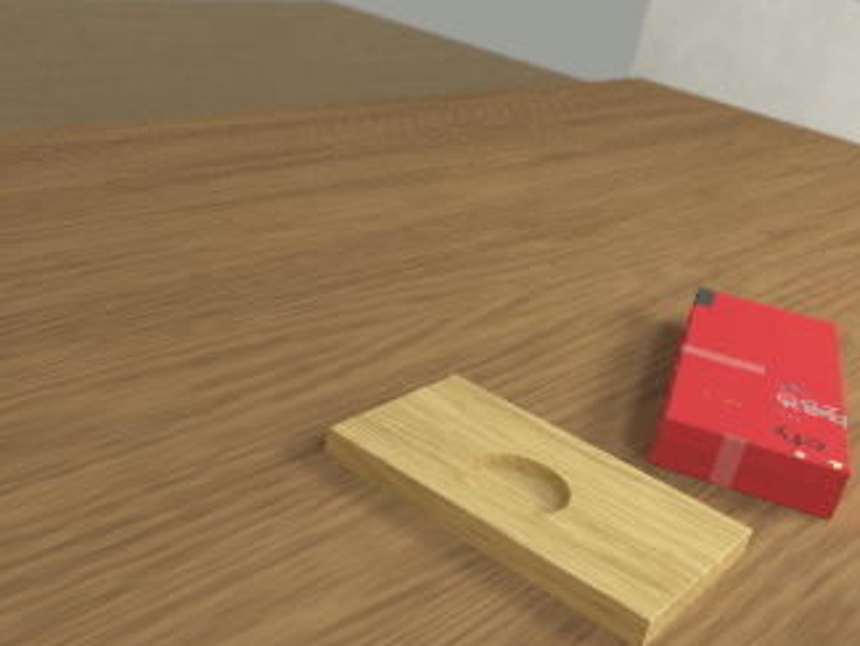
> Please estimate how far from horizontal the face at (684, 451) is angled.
90°.
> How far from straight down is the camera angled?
66°.
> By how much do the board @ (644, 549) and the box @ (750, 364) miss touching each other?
3 cm.
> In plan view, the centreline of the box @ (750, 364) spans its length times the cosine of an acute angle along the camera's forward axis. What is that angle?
13°.
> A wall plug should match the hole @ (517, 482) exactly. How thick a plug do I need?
4 cm.
